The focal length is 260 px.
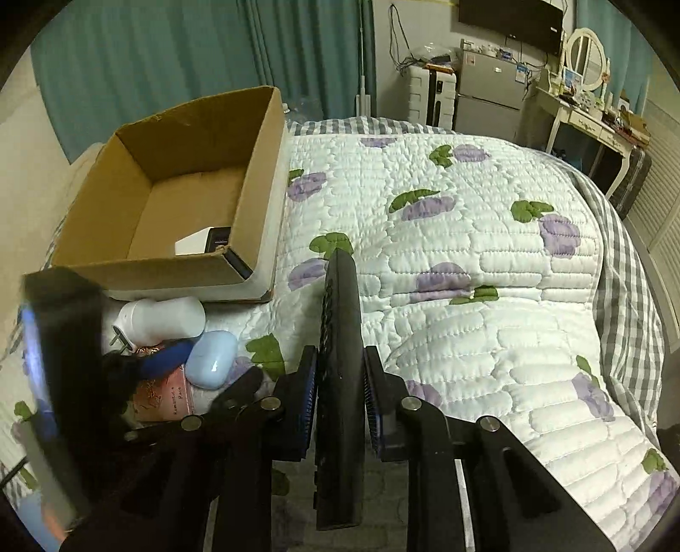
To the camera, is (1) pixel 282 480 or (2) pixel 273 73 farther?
(2) pixel 273 73

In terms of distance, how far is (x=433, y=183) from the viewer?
0.241m

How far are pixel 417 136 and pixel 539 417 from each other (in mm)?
328

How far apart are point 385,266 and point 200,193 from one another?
0.247 metres

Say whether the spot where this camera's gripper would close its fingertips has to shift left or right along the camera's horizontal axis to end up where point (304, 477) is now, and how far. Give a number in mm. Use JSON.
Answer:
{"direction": "left", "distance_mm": 20}

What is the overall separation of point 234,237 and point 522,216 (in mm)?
212

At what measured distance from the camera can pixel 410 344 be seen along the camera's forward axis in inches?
5.96

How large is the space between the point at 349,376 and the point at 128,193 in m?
0.348

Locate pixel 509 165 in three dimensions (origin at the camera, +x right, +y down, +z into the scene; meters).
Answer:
(0.192, -0.135, 0.229)

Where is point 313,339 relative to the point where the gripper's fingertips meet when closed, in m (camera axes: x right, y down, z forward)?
(-0.019, 0.000, 0.042)

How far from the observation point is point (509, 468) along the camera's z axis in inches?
1.79

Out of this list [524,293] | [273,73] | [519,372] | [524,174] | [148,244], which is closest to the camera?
[519,372]

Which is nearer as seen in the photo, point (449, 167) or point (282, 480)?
point (282, 480)

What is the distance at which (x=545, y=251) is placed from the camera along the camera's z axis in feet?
0.497

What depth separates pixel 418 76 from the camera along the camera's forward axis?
103.1cm

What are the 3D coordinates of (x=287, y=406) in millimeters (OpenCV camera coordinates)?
(-16, 39, 76)

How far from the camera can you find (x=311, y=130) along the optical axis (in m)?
0.322

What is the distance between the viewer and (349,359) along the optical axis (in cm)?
9.9

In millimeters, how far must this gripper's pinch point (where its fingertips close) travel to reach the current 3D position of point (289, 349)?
56

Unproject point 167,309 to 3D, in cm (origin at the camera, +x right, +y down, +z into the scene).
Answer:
(-13.4, 1.9, 17.1)

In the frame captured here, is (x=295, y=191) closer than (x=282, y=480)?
No

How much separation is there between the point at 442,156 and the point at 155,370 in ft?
1.150

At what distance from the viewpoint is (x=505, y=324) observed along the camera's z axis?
0.135 meters

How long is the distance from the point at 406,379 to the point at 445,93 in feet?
5.107

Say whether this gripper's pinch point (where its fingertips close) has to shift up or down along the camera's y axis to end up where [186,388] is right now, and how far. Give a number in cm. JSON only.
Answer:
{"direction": "down", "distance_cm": 5.0}

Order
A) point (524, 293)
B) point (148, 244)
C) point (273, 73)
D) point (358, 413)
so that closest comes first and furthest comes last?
point (358, 413), point (524, 293), point (148, 244), point (273, 73)

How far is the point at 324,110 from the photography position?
5.669ft
